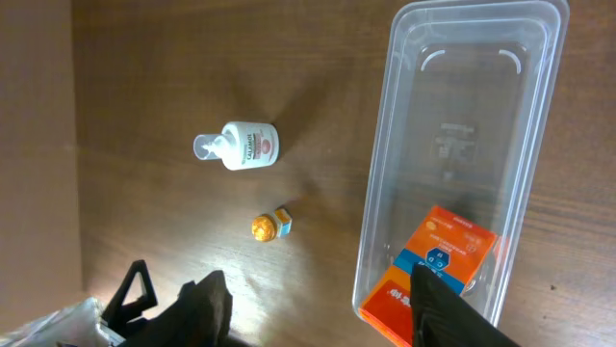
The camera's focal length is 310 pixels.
(1) Tell me whether the container @ (474, 56) sits left of the fingers. Return JSON.
Solution: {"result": false}
(2) How far away along the pointing direction is the container @ (474, 56) from the gripper fingertips in millimetres? Return JSON.
Solution: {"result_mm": 298}
(3) Side of the orange box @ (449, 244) with respect to the end effector: left or right? Return JSON.
Solution: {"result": "right"}
(4) How far does the white bottle sit from the gripper fingertips in millimetres? Return JSON.
Solution: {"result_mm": 331}
(5) Should the arm shift up or down, in the image from its camera, to be aimed at the container @ (474, 56)? Return JSON.
Solution: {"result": "up"}
(6) The orange box — depth in millimetres? Return JSON.
Solution: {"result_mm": 306}
